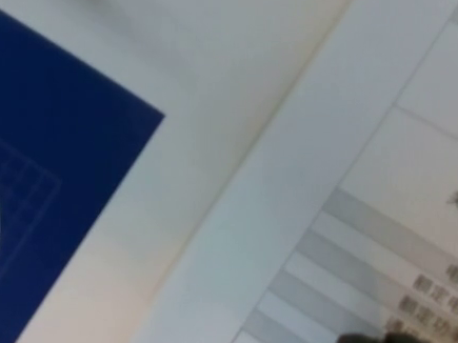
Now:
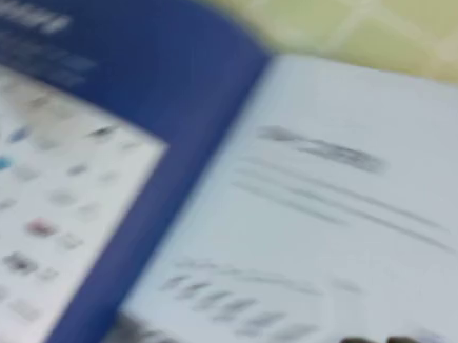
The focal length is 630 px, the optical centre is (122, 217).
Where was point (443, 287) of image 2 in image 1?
out of view
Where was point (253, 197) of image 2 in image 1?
out of view
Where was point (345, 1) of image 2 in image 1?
out of view
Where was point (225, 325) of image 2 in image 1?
out of view
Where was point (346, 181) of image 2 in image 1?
out of view
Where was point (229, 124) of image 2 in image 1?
out of view
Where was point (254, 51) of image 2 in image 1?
out of view
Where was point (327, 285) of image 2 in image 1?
out of view
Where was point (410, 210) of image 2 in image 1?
out of view
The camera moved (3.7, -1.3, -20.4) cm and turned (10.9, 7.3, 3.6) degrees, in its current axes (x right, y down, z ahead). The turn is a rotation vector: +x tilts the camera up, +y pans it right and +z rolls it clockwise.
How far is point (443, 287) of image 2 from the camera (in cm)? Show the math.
In image 1: out of view, so can't triangulate
Depth by eye ≈ 29.1 cm
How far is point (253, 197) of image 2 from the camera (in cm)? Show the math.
In image 1: out of view, so can't triangulate
Depth by eye ≈ 31.3 cm
